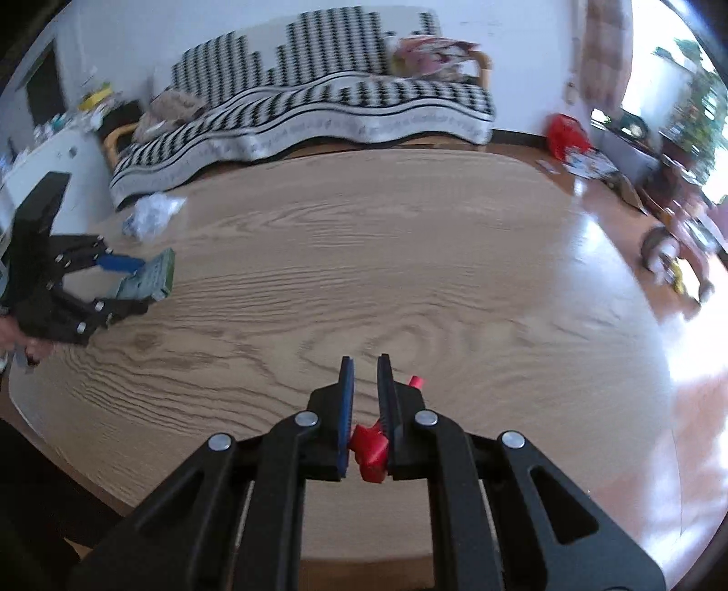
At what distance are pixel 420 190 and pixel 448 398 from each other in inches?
10.67

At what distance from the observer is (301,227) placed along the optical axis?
310mm

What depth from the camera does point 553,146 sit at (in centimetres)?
147.1

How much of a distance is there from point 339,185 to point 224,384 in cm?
29.5

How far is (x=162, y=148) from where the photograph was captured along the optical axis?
30.61 inches

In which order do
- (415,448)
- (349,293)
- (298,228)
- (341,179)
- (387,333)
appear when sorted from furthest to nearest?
(341,179), (298,228), (349,293), (387,333), (415,448)

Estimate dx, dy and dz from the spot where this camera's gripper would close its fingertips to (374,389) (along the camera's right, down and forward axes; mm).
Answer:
(5, 28, 58)

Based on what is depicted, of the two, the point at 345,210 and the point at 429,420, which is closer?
the point at 429,420

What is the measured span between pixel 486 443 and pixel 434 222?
26.5 cm

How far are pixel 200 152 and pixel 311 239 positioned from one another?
2.933 feet

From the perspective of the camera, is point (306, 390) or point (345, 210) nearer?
point (306, 390)

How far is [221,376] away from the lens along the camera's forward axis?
19.8 cm

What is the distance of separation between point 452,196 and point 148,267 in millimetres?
362

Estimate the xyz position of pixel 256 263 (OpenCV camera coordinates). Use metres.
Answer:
(-0.116, -0.036, 0.279)

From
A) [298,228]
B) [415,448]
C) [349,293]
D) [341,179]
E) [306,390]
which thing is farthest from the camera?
[341,179]

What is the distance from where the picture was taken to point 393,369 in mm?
196

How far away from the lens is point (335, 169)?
40.5 centimetres

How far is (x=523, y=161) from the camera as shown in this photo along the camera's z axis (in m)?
1.428

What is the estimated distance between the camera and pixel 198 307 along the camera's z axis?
24.7cm

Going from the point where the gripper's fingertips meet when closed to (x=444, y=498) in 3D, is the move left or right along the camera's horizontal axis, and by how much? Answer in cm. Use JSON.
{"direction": "right", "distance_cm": 1.7}

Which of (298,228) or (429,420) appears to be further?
(298,228)

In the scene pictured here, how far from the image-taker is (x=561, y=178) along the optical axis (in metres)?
1.294

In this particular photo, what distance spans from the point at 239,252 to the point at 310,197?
125 millimetres

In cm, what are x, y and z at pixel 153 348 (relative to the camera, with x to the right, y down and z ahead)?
(-21.3, 5.1, 21.7)

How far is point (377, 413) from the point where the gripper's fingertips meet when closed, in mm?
63

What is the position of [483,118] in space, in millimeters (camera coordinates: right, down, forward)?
(438, -663, 809)

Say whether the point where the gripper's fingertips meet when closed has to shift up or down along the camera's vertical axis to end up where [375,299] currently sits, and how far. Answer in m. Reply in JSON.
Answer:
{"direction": "up", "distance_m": 0.035}
